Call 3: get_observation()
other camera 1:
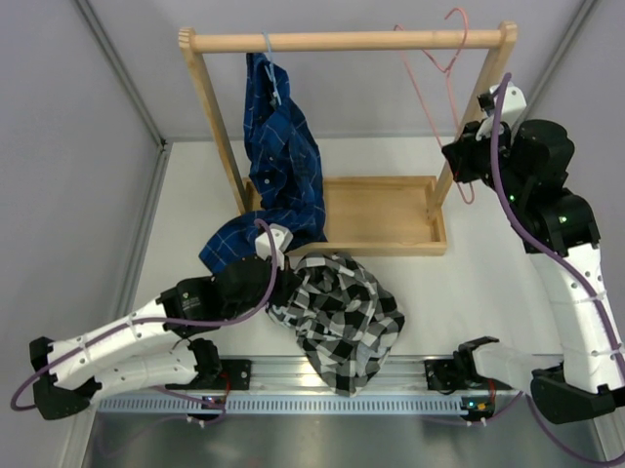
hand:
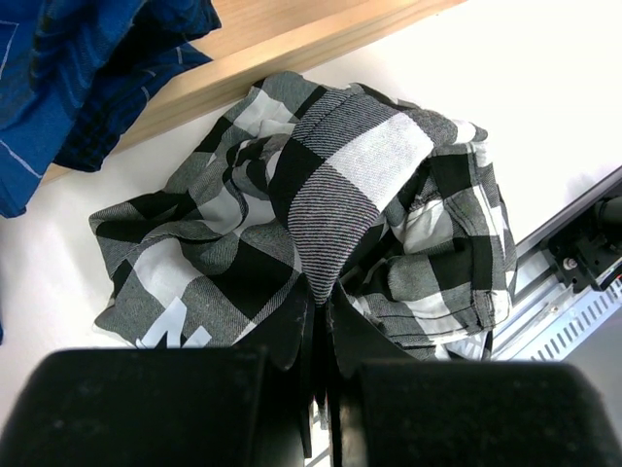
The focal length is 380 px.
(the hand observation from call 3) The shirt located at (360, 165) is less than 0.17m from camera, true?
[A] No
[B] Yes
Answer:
B
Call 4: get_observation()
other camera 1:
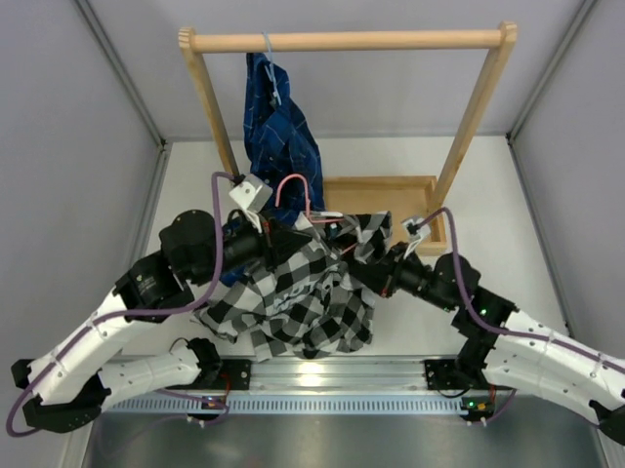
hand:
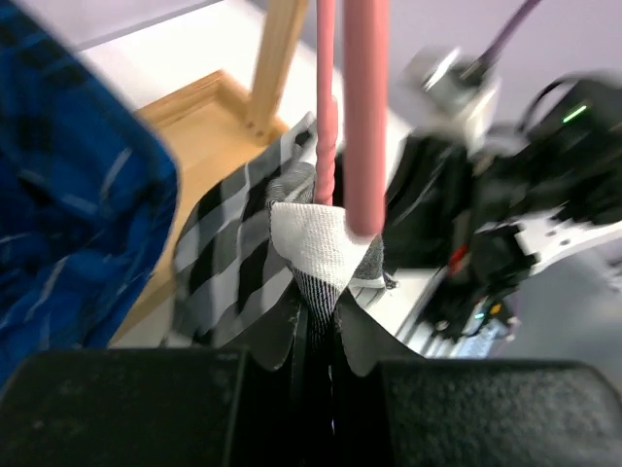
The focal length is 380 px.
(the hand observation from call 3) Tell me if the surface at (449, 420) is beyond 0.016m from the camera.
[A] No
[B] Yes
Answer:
B
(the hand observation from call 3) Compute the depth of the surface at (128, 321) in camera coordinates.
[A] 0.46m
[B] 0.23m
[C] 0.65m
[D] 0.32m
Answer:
B
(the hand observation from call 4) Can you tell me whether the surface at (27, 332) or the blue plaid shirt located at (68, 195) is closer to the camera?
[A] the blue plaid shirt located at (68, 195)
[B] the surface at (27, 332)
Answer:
A
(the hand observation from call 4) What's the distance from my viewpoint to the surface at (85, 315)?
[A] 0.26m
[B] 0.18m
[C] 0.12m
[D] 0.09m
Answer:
A
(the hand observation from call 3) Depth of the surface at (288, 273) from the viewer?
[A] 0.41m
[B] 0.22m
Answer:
B
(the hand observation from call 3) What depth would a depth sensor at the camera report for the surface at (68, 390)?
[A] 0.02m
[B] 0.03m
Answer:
B
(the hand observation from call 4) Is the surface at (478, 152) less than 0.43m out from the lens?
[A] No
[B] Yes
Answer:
B
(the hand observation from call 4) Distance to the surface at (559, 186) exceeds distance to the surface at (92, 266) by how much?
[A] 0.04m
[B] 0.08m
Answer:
A
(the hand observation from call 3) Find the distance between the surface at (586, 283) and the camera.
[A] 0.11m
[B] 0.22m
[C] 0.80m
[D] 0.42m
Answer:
D
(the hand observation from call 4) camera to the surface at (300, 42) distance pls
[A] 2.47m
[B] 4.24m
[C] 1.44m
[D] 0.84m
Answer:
D
